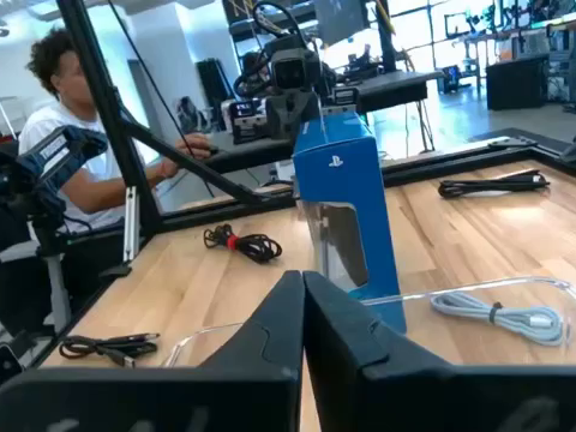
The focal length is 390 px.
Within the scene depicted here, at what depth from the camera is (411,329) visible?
36.4cm

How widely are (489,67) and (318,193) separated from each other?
4750 millimetres

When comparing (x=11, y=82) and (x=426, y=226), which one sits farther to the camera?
(x=11, y=82)

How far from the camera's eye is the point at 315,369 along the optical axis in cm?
8.8

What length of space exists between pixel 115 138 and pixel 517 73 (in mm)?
4659

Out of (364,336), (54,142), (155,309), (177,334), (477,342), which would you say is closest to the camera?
(364,336)

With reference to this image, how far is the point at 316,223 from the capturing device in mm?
339

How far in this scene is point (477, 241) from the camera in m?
0.486

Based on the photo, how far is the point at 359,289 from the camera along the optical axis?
34.8 cm

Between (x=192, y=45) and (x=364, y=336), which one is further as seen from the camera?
(x=192, y=45)

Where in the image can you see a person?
(67, 108)

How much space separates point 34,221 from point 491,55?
15.460 ft

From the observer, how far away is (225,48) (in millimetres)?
4603

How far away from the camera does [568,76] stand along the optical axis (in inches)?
152.35

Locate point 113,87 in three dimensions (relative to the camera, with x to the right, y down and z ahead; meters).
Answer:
(-0.318, -0.235, 0.694)

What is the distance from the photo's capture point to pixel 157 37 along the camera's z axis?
4.529m

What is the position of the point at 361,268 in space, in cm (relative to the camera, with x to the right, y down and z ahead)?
(6.4, 4.5, 34.2)
